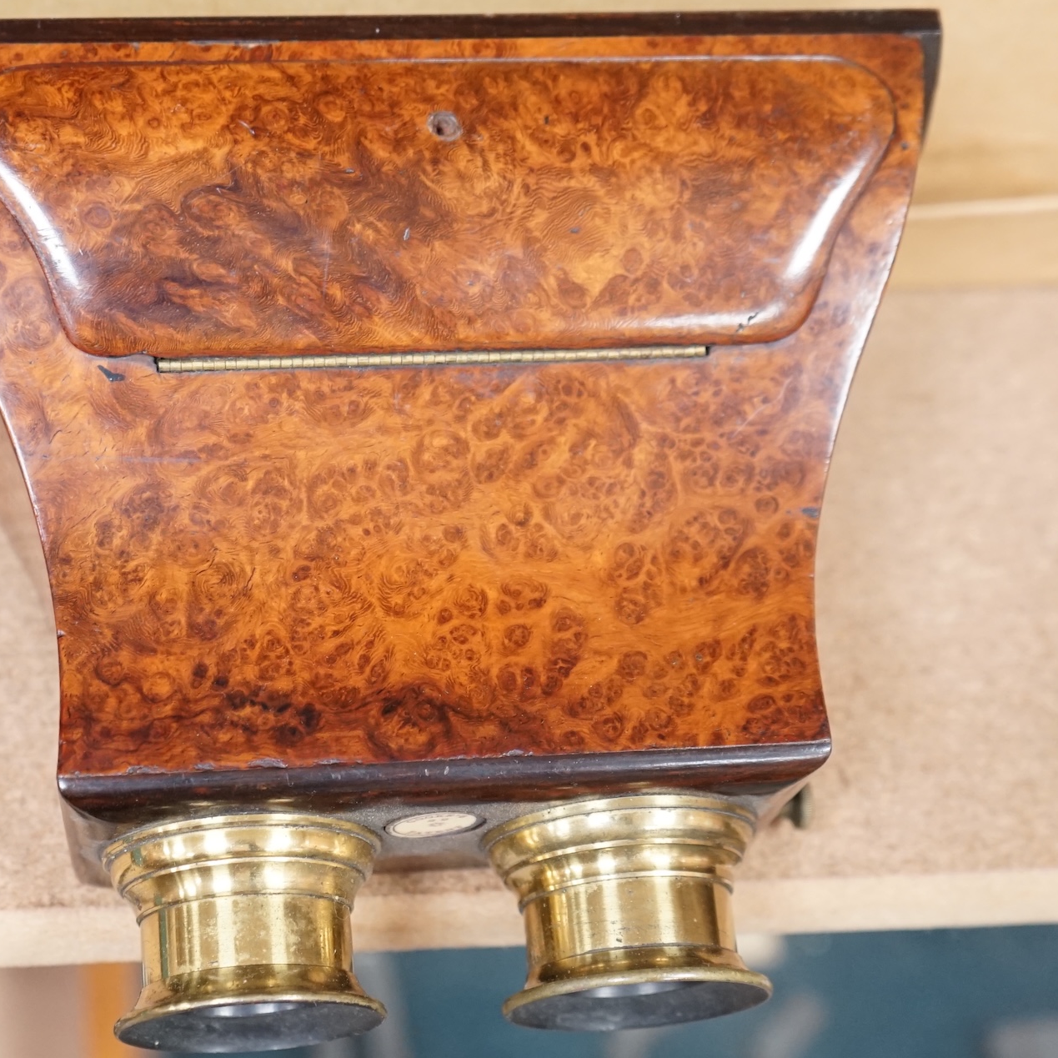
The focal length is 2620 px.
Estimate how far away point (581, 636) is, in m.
0.424
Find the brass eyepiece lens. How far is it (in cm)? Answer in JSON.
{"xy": [629, 911], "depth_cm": 41.5}
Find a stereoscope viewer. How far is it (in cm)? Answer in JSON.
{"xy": [411, 457], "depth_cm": 42.6}
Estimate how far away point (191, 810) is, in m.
0.413
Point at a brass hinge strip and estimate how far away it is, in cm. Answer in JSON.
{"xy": [441, 357], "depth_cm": 42.7}
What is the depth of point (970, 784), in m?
0.489
